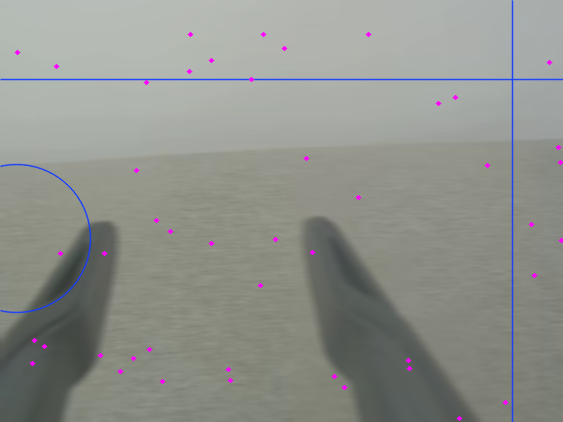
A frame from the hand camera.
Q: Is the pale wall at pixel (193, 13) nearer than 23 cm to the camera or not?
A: No.
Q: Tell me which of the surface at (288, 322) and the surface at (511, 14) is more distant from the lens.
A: The surface at (511, 14).
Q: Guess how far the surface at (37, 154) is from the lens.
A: 55.2 cm.
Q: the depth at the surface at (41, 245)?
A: 27.9 cm.
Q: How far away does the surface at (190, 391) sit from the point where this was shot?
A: 20.1 cm.
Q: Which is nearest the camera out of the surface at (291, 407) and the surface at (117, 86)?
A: The surface at (291, 407).
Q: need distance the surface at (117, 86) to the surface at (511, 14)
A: 46.7 cm.
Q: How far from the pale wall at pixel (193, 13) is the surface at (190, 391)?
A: 42.5 cm.
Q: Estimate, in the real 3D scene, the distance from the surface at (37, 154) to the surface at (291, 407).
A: 48.9 cm.
